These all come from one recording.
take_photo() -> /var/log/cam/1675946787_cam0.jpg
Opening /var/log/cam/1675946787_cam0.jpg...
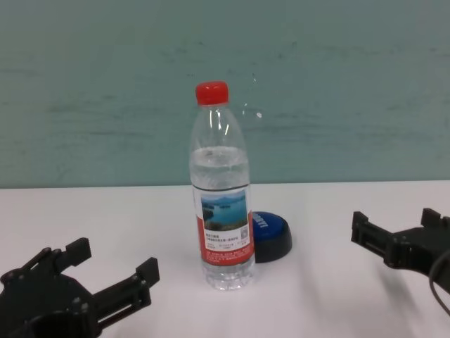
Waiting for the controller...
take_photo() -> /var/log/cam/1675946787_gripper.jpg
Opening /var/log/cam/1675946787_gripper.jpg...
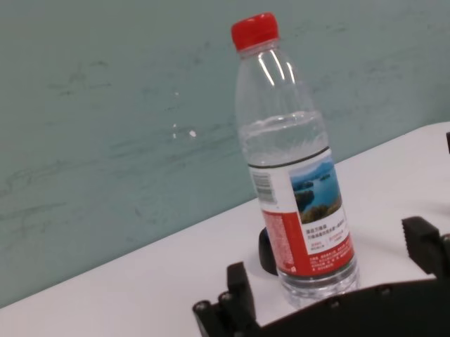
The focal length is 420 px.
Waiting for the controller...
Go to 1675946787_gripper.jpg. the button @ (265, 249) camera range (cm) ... 40.8
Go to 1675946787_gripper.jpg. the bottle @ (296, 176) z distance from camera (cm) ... 29.2
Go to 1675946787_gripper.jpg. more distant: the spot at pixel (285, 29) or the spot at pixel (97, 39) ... spot at pixel (285, 29)
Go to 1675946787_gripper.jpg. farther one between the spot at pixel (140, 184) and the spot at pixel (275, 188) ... spot at pixel (140, 184)
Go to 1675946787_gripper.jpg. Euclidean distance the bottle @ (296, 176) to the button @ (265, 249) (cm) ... 13.6
